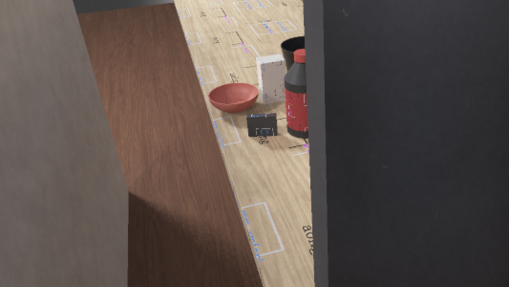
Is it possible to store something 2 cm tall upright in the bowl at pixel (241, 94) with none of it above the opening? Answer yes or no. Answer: yes
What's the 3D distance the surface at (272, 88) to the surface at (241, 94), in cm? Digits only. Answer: 8
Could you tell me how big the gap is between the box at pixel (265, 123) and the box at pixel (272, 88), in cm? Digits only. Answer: 11
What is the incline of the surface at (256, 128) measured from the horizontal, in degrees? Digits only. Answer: 90
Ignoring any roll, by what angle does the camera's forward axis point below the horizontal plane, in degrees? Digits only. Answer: 32
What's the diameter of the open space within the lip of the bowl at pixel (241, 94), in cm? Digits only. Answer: 10
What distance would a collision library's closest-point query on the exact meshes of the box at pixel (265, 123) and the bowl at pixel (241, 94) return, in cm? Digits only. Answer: 6
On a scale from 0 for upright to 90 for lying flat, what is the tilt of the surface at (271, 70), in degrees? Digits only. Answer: 0
